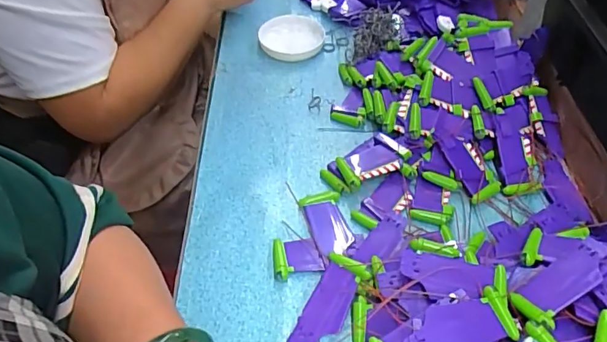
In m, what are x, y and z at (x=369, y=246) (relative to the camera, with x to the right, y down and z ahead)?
(0.065, 0.073, 0.448)

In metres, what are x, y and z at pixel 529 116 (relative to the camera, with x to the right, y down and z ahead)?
(0.265, -0.064, 0.527)

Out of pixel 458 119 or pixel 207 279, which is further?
pixel 458 119

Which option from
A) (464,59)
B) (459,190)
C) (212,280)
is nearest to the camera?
(212,280)

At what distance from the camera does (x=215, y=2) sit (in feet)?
2.08

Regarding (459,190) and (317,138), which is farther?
(317,138)

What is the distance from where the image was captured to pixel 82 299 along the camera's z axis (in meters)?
0.35

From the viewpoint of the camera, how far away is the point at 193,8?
62.1cm

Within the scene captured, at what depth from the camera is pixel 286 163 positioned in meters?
0.53

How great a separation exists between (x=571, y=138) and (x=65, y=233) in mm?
502

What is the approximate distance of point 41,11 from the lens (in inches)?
20.97

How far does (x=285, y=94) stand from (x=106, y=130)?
0.800 ft

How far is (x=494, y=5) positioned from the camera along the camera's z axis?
666 mm

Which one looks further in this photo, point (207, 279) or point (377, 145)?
point (377, 145)

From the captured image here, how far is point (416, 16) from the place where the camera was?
68.3 centimetres

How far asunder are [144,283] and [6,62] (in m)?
0.38

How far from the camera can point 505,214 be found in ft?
1.56

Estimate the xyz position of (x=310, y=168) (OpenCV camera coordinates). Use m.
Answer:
(0.008, -0.003, 0.527)

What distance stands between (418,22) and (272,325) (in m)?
0.48

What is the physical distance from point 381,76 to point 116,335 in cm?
39.2

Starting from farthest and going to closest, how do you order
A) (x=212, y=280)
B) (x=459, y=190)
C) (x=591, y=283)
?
(x=459, y=190) → (x=212, y=280) → (x=591, y=283)

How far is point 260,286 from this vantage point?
435 mm

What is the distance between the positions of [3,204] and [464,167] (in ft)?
1.32
